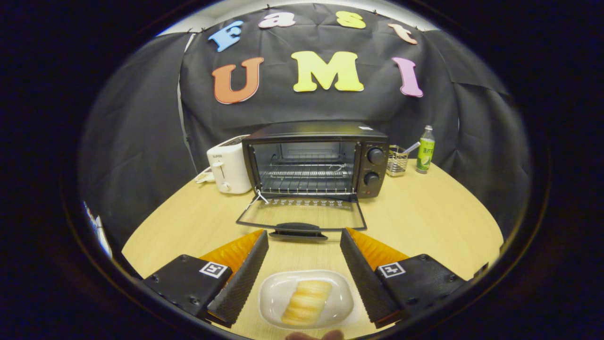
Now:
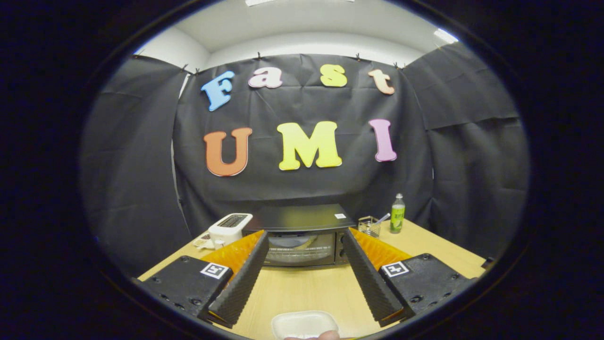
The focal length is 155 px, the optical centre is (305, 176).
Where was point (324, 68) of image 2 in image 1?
[340, 13]
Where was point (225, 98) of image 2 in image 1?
[234, 39]
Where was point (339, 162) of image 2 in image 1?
[360, 88]
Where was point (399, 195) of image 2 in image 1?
[428, 127]
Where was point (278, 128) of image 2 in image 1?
[292, 55]
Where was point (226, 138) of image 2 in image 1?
[235, 69]
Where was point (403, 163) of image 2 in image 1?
[429, 104]
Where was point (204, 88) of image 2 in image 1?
[211, 37]
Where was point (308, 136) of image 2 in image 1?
[326, 62]
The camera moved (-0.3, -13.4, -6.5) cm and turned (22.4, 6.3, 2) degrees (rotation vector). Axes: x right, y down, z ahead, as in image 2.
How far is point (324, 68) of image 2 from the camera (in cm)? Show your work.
Match in image 1: (340, 13)
Lens distortion: too large to triangulate
Depth by eye ≈ 82.1 cm
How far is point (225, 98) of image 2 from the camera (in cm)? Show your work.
Match in image 1: (234, 39)
Lens distortion: too large to triangulate
Depth by eye ≈ 78.1 cm
